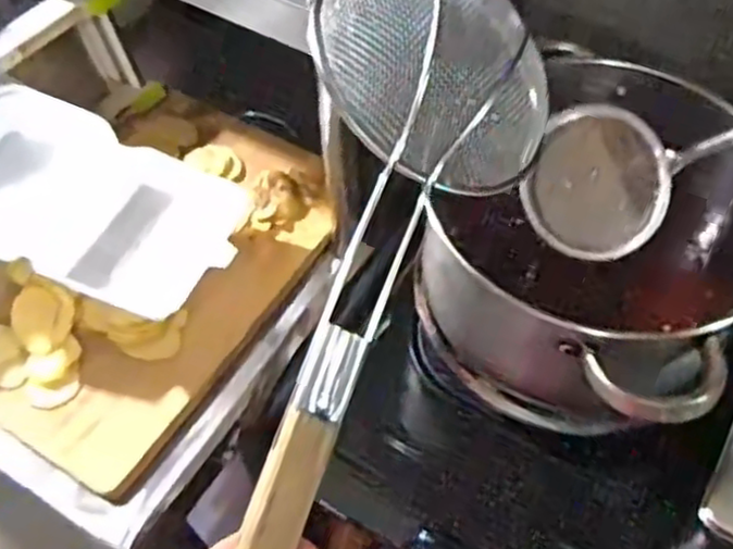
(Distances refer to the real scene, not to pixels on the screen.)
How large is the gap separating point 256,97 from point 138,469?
44.1cm

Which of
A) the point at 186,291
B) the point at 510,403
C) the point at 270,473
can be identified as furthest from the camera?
the point at 186,291

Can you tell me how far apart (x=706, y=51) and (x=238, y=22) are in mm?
483

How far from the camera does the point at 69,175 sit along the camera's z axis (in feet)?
2.301

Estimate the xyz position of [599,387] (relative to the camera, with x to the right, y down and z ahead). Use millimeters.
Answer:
(142, 69, 448)

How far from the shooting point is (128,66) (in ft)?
2.694

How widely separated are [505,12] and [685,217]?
0.246 metres

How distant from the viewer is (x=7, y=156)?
27.20 inches

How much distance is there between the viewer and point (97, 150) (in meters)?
0.714

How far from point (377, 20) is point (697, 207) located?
30.4cm

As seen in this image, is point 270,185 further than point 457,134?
Yes

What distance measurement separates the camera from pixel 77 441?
64.5cm

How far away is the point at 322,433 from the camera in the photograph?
33.9 cm

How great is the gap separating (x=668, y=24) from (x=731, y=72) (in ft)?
0.247

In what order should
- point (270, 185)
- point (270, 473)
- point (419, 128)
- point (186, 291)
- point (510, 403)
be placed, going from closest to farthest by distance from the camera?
point (270, 473) → point (419, 128) → point (510, 403) → point (186, 291) → point (270, 185)

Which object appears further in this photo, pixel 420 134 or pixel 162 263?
pixel 162 263

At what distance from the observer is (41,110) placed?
70.7 centimetres

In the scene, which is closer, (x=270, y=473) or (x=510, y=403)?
(x=270, y=473)

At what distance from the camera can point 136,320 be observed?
702mm

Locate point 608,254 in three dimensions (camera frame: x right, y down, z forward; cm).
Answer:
(15.2, -1.2, 46.1)

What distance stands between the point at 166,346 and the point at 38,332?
0.115m

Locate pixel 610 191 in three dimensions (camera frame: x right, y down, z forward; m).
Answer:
(0.158, -0.054, 0.473)

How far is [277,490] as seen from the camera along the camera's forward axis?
0.330m
